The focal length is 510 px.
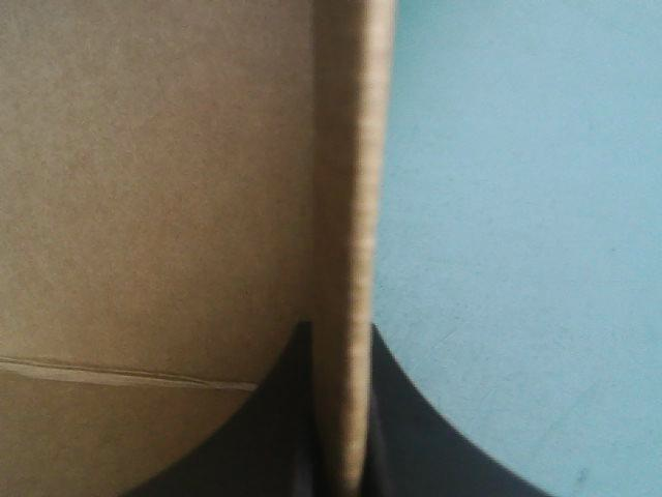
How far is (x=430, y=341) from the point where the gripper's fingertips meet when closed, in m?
0.225

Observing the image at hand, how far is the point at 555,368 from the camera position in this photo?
0.332 m

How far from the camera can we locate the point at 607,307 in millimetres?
341

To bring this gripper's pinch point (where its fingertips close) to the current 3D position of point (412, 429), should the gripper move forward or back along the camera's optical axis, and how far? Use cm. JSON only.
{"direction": "back", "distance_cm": 4.6}

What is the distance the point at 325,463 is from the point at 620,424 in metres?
0.312

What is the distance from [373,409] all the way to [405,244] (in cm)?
26.9

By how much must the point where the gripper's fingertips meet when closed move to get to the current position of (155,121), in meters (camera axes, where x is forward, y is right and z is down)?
(0.040, -0.056, -0.065)

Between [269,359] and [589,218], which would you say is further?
[589,218]

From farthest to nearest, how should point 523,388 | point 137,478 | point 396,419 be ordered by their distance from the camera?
1. point 523,388
2. point 137,478
3. point 396,419

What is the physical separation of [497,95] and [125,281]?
296 mm

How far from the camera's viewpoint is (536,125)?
0.368m

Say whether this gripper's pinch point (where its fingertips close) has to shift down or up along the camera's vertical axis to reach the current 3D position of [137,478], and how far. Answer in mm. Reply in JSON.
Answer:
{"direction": "down", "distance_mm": 52}

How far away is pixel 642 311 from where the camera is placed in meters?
0.341

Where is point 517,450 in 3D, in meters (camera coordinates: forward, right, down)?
(0.320, 0.117, 0.140)

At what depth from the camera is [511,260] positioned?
34.6 centimetres

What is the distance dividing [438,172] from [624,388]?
183 millimetres

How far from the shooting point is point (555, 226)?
13.86 inches

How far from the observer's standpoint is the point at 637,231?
1.158ft

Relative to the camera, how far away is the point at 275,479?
0.062 m

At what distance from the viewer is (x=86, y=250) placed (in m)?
0.172

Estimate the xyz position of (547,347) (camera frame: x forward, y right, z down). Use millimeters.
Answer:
(335, 141, 80)

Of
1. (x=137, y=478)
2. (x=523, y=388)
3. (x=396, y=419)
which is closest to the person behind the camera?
(x=396, y=419)

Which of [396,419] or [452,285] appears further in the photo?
[452,285]

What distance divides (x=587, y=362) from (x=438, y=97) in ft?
0.671

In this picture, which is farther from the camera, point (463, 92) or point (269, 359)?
point (463, 92)

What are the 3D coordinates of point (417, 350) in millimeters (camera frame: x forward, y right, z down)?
(332, 57, 82)

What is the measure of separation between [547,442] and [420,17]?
304mm
